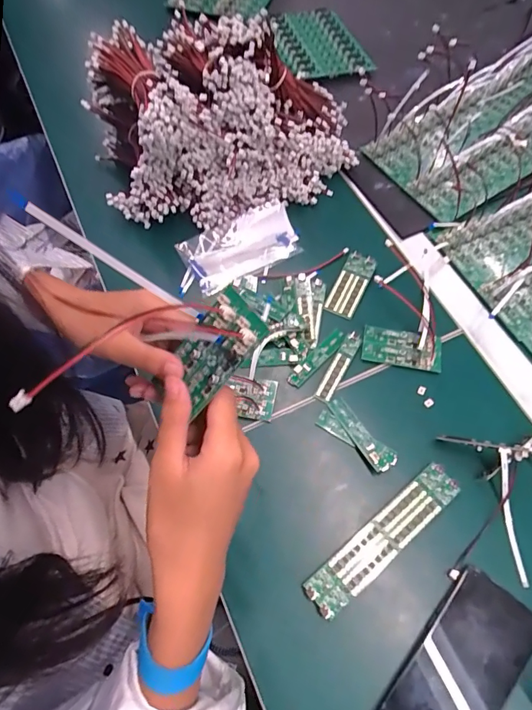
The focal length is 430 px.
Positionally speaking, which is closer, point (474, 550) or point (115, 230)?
point (474, 550)

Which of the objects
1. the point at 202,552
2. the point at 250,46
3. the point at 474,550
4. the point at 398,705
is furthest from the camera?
the point at 250,46

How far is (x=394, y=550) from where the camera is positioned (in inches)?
14.84

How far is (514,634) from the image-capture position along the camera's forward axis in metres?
0.35

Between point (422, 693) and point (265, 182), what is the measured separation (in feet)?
1.74

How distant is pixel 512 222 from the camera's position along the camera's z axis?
21.18 inches

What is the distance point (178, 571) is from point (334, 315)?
0.32 meters

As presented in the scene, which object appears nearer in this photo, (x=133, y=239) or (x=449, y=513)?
(x=449, y=513)

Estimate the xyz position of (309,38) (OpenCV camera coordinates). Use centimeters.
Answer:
(7.3, -52.3, 72.4)

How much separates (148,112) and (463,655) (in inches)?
22.56

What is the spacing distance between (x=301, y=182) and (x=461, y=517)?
0.42 meters

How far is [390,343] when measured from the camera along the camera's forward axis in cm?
46.7

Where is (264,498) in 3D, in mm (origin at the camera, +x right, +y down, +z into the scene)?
(-1, 136, 403)

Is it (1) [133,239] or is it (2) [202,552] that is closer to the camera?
(2) [202,552]

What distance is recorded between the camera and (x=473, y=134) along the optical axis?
0.59 metres

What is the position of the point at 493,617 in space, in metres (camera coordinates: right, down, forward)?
(0.189, 0.218, 0.353)

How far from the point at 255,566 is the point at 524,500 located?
0.26m

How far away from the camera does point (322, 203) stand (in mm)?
562

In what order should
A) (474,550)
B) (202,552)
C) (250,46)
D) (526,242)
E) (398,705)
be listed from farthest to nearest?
(526,242)
(250,46)
(474,550)
(398,705)
(202,552)

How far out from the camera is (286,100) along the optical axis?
54.1cm

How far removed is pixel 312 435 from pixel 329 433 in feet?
0.06

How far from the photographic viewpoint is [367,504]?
39.5 centimetres

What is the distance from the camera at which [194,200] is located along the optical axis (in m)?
0.53
